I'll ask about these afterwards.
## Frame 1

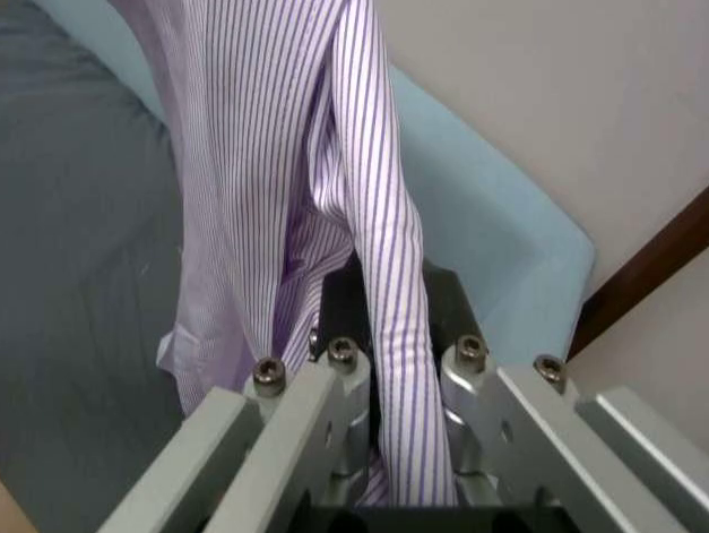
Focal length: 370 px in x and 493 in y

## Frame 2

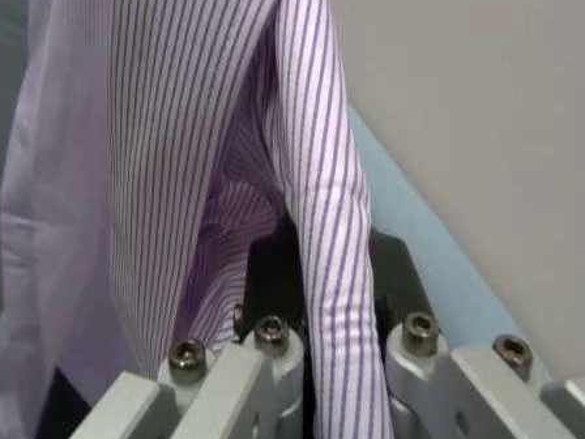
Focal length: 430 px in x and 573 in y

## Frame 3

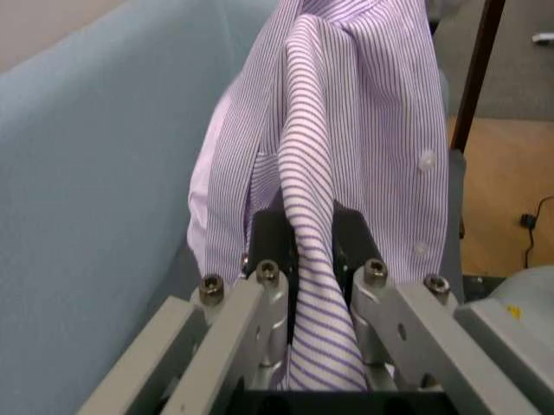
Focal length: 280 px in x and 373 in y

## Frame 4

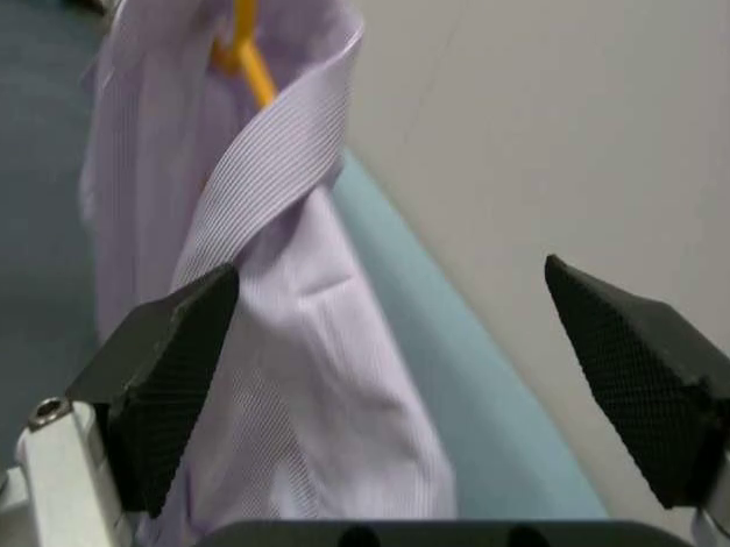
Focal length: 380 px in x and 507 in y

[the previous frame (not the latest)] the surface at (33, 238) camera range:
0.440 metres
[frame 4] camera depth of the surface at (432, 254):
0.803 metres
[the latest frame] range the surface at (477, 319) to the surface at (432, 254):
0.138 metres
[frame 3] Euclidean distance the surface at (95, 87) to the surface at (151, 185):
0.186 metres
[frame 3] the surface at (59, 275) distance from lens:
0.478 metres
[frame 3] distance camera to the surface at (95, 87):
0.510 metres
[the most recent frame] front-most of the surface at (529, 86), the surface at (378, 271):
The surface at (529, 86)
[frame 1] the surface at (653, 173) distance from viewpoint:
0.589 metres
